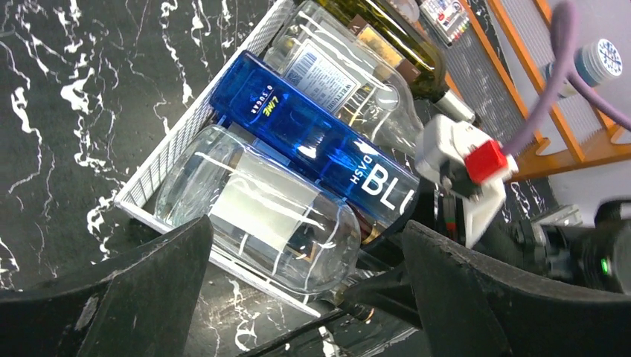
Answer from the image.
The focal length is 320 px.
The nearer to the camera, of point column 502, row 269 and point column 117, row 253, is point column 502, row 269.
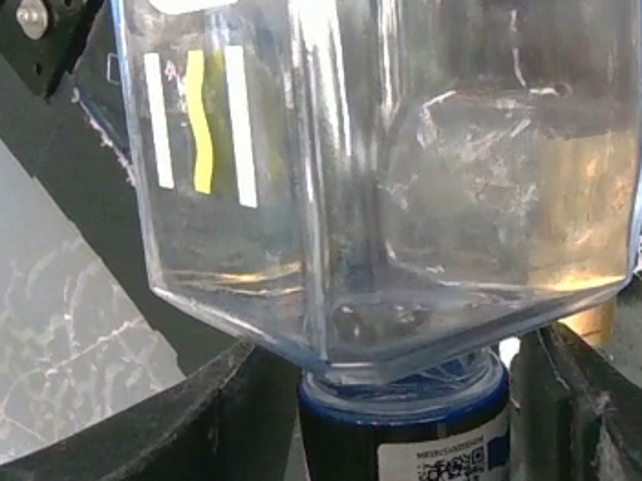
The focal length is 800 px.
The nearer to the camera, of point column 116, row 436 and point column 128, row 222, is point column 116, row 436.
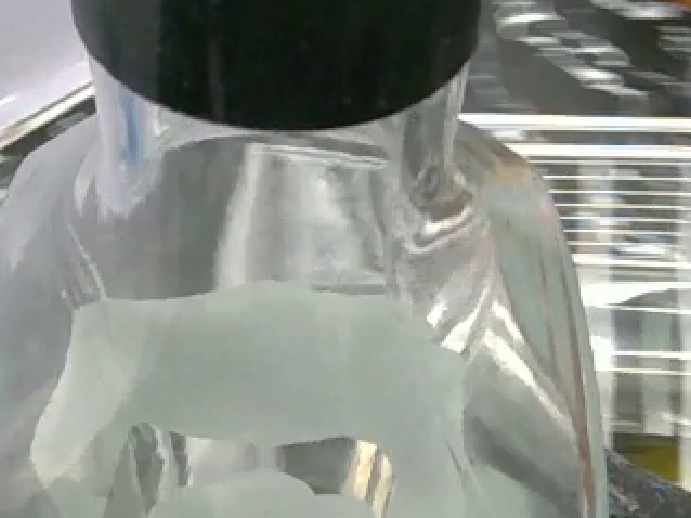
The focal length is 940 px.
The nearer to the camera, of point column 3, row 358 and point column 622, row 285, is point column 3, row 358.
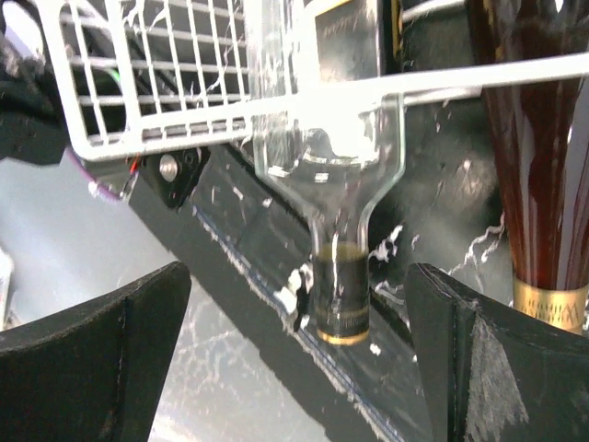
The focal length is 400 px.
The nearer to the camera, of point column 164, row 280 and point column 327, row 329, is point column 164, row 280.
